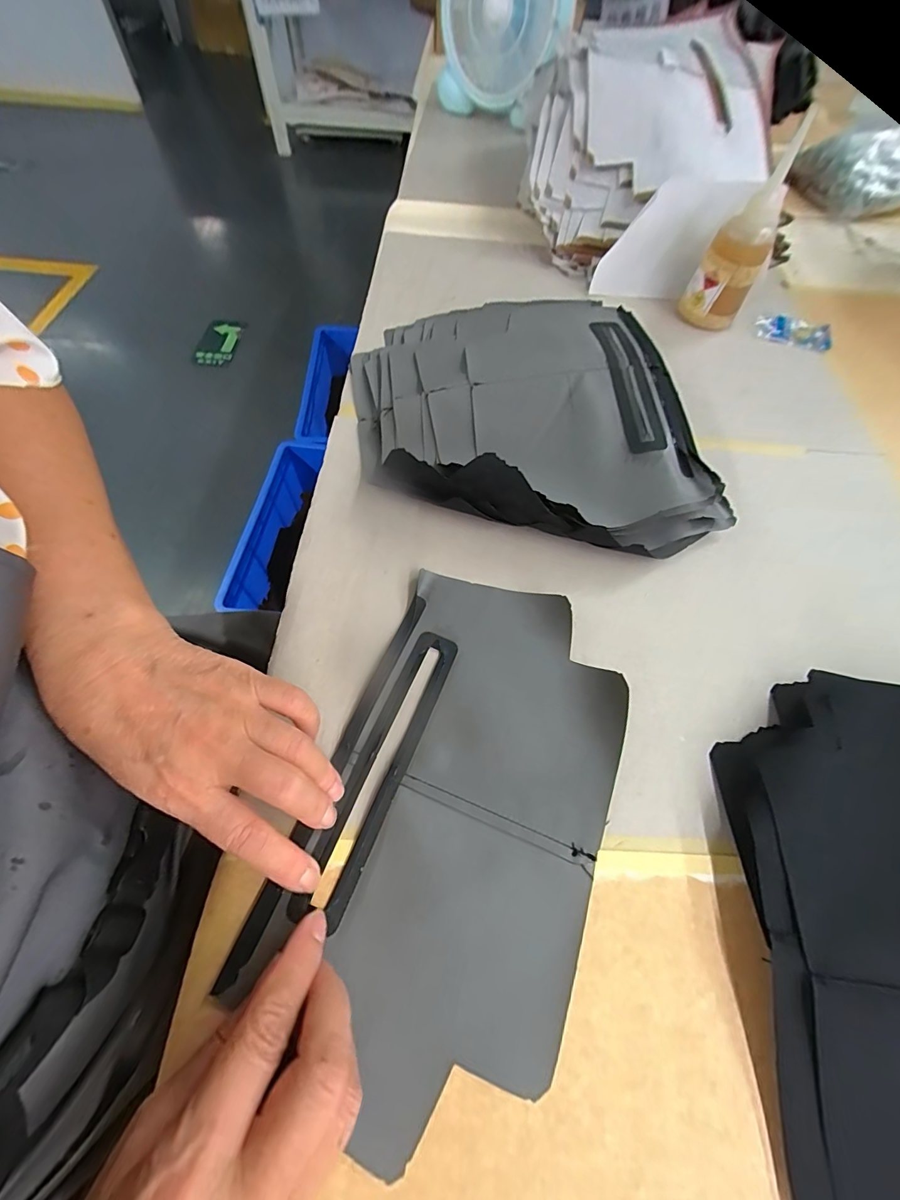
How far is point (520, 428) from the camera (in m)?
0.370
